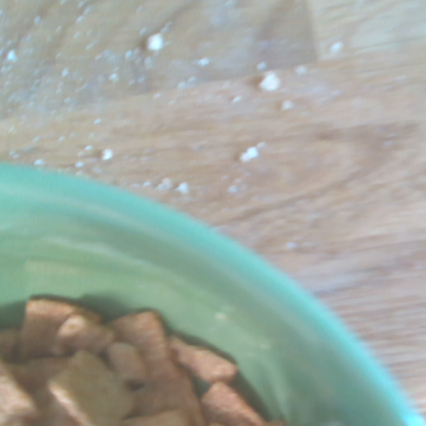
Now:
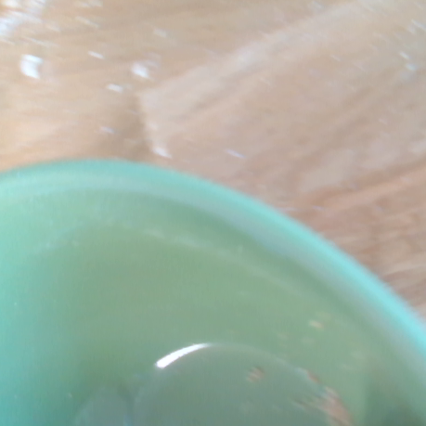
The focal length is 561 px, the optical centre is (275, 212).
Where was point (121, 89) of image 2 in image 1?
out of view
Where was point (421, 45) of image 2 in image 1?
out of view
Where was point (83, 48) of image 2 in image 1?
out of view
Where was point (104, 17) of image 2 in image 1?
out of view
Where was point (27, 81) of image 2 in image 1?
out of view
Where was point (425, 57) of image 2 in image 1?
out of view
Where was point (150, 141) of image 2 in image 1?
out of view
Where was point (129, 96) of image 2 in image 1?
out of view
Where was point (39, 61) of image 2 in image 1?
out of view
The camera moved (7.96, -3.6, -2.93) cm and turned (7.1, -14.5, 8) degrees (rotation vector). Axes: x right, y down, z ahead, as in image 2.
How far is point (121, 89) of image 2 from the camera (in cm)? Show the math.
Match in image 1: out of view, so can't triangulate
Estimated depth ≈ 18.8 cm
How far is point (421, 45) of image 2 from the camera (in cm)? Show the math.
Match in image 1: out of view, so can't triangulate
Estimated depth ≈ 15.8 cm
